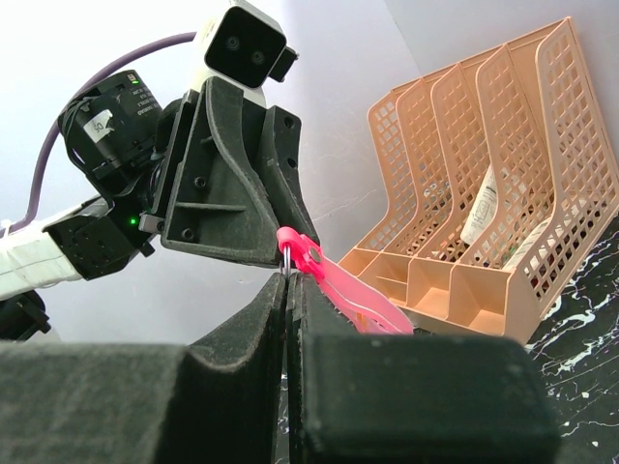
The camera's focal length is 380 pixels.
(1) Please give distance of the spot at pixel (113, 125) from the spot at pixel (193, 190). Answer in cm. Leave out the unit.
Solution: 10
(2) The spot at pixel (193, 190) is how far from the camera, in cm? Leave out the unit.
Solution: 21
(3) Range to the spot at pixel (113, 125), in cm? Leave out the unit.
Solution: 26
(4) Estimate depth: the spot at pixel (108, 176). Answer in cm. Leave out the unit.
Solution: 28
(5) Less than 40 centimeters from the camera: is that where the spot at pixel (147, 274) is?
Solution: no
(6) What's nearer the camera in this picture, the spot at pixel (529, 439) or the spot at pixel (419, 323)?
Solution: spot at pixel (529, 439)
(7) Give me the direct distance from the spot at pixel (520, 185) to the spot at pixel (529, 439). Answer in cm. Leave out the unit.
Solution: 62
